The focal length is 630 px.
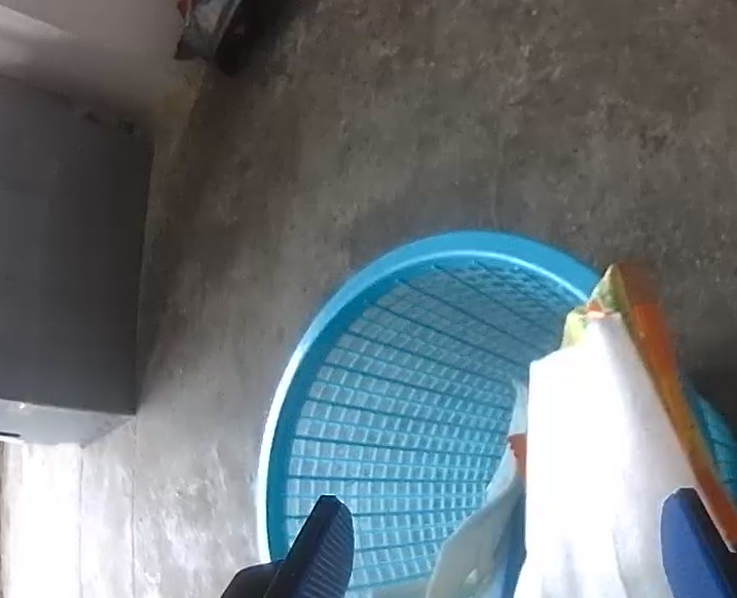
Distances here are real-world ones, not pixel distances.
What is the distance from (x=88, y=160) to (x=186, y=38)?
317 mm

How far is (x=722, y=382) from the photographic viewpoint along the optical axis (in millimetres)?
359

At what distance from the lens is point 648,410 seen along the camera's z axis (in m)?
0.163

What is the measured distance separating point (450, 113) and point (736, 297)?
0.339 m

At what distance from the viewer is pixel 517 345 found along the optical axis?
0.361 m

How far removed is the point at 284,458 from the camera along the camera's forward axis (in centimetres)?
34.1

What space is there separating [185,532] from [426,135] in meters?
0.618

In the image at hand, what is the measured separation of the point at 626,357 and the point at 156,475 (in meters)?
0.894

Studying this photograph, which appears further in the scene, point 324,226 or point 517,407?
point 324,226

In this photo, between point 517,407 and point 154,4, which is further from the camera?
point 154,4

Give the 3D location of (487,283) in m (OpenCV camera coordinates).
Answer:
(0.054, -0.007, 0.284)

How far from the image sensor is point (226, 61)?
0.981 m

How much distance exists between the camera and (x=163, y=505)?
35.07 inches

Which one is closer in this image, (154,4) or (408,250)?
(408,250)

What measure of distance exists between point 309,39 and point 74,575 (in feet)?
3.852

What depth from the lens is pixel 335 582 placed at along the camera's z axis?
0.359ft

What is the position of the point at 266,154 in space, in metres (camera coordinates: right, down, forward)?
(-0.144, -0.197, 0.851)

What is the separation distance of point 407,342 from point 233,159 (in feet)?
2.177

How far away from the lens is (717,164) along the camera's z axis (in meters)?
0.391

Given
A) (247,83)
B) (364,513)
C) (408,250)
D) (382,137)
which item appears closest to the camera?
(408,250)

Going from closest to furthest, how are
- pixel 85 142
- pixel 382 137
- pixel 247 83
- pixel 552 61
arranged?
pixel 552 61 → pixel 382 137 → pixel 247 83 → pixel 85 142

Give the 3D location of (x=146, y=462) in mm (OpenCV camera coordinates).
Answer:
(-369, 251, 959)

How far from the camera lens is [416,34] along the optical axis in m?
0.674
